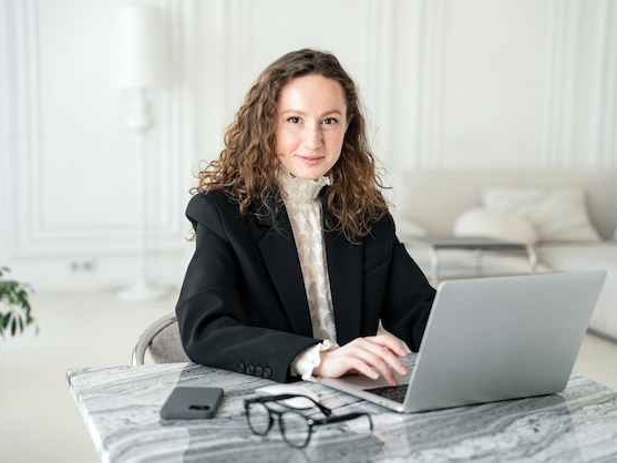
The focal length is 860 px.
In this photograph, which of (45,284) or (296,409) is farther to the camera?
(45,284)

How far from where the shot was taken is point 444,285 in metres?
1.13

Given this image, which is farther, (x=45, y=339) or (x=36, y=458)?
(x=45, y=339)

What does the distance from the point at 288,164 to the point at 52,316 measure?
331cm

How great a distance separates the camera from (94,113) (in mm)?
5385

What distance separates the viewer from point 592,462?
1120mm

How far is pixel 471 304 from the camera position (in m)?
1.18

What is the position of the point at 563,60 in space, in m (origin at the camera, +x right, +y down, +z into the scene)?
(1.83, -1.23, 6.21)

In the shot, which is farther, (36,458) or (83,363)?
(83,363)

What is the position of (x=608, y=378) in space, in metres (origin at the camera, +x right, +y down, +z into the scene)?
(1.35, 0.66, 3.89)

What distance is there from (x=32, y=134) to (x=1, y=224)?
0.58m

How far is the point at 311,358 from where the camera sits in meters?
1.41

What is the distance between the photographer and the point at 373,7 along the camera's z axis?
19.0 feet

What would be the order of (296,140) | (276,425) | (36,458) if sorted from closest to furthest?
(276,425), (296,140), (36,458)

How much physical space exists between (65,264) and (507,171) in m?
2.96

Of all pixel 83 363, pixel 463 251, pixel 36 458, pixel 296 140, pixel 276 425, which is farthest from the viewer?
pixel 463 251

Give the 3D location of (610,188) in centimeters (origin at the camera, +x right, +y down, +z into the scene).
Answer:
(204, -29, 586)

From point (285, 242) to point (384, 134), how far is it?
4.25 m

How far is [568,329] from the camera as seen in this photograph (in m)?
1.33

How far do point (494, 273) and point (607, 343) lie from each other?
0.75 metres

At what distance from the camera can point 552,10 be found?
242 inches

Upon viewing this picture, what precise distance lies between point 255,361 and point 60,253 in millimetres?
4250

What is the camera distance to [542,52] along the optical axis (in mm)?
6171
